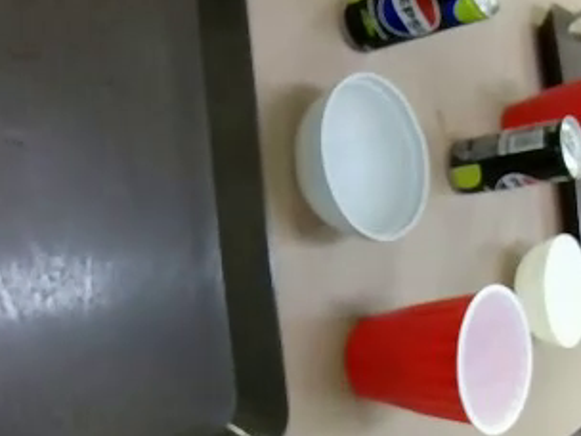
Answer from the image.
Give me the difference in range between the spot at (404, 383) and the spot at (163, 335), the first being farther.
~5.9cm
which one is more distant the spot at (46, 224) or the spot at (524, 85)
the spot at (524, 85)
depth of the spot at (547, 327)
~64.6cm
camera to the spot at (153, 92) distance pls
~39.6cm
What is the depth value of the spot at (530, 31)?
~76.0cm
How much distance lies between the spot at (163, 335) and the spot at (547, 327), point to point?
~42.2cm
